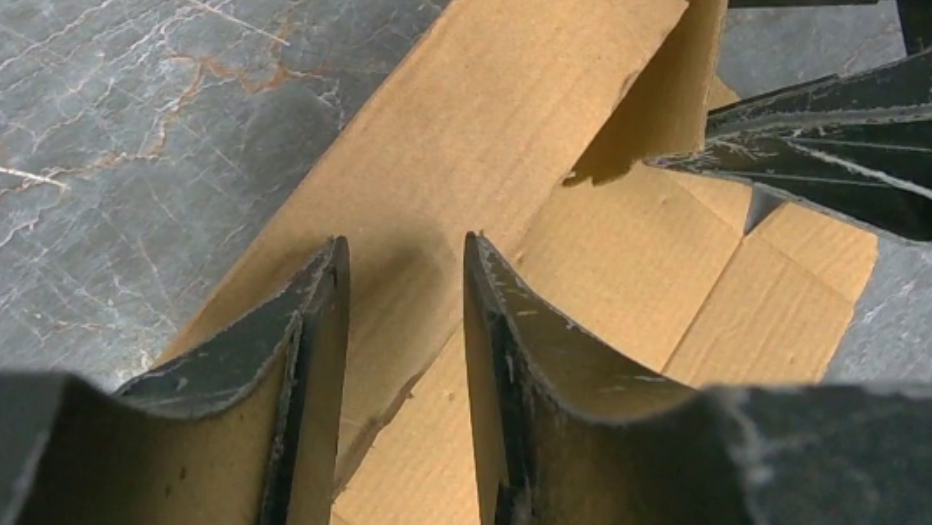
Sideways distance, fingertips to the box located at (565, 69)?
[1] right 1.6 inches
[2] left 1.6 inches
1

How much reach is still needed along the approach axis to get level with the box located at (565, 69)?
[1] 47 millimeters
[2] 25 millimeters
1

